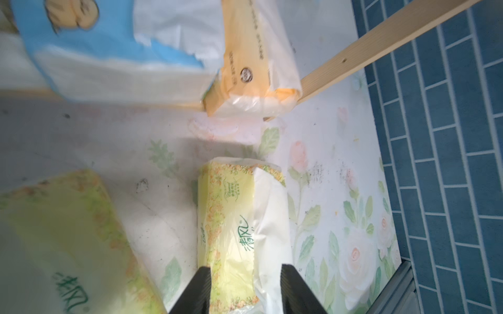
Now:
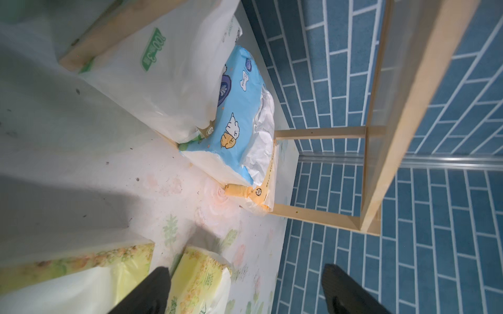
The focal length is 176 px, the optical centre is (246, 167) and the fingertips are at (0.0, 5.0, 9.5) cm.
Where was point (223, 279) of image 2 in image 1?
[260, 182]
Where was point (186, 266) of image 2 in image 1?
[202, 187]
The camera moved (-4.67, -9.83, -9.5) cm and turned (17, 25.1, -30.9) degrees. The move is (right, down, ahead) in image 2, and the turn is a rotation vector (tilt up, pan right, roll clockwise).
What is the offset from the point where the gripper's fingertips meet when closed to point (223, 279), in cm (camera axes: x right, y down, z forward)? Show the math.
In image 1: (260, 182)
Lens distortion: small
Without the rotation = (260, 182) rotated by (-17, -25.1, 30.9) degrees = (154, 222)
Shift in x = 154 - 223 = -69 px
Pixels from centre = 154 - 246 = -92 px
Depth = (focal length * move right - pixels from centre * move ahead) / shift = (176 * (-4.67) - (-92) * (-9.5)) / (-69) = (-821.92 - 874) / (-69) = -1695.92 / (-69) = 24.6 cm
Right of the camera ≈ -3.1 cm
Down from the camera ≈ 14.5 cm
Offset = (right, down, depth) - fingertips = (-3.1, 14.5, 24.6) - (0.0, 5.0, 9.5) = (-3.1, 9.5, 15.1) cm
Between the fingers? no
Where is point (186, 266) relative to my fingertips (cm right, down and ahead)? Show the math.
In image 1: (202, 187)
Lens distortion: small
Without the rotation = (202, 187) rotated by (-17, -25.1, 30.9) degrees = (77, 194)
Shift in x = 77 - 186 = -109 px
Pixels from centre = 77 - 246 = -169 px
Depth = (focal length * move right - pixels from centre * move ahead) / shift = (176 * (-4.67) - (-169) * (-9.5)) / (-109) = (-821.92 - 1605.5) / (-109) = -2427.42 / (-109) = 22.3 cm
Right of the camera ≈ -7.5 cm
Down from the camera ≈ 11.6 cm
Offset = (right, down, depth) - fingertips = (-7.5, 11.6, 22.3) - (0.0, 5.0, 9.5) = (-7.5, 6.6, 12.8) cm
Between the fingers? no
